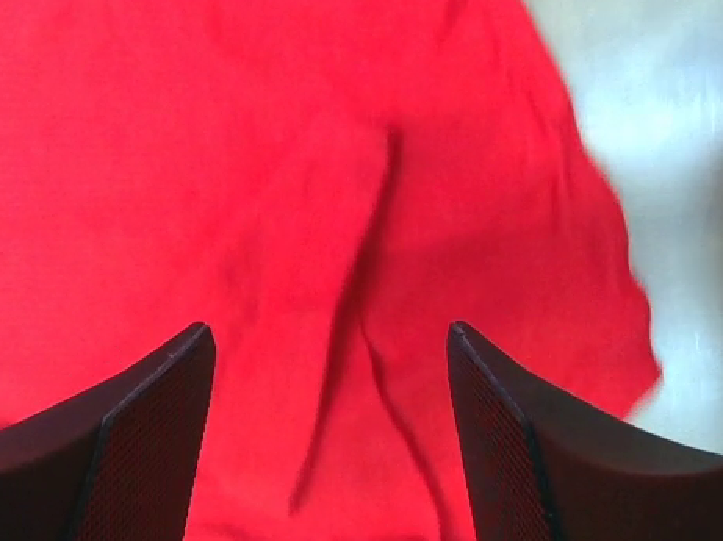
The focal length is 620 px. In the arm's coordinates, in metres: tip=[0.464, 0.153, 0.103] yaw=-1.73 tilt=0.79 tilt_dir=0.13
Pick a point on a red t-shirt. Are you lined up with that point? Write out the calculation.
Red t-shirt: at (262, 107)
Where the gripper would land if it went straight down: (398, 280)
Error right in the image ~ -0.051 m
Error up in the image ~ 0.066 m
Image right, in the arm's axes = (cos(yaw), sin(yaw)) = (cos(-1.73), sin(-1.73)) = (-0.159, -0.987)
Image up, in the arm's axes = (-sin(yaw), cos(yaw)) = (0.987, -0.159)
Move = error right * image right + error up * image up = -0.051 * (-0.159, -0.987) + 0.066 * (0.987, -0.159) = (0.073, 0.040) m
New position = tip + move = (0.464, 0.153) + (0.073, 0.040) = (0.537, 0.193) m
Distance to move = sqrt(0.073**2 + 0.040**2) = 0.083 m
Lined up (within 0.02 m)? 0.083 >= 0.02, so no
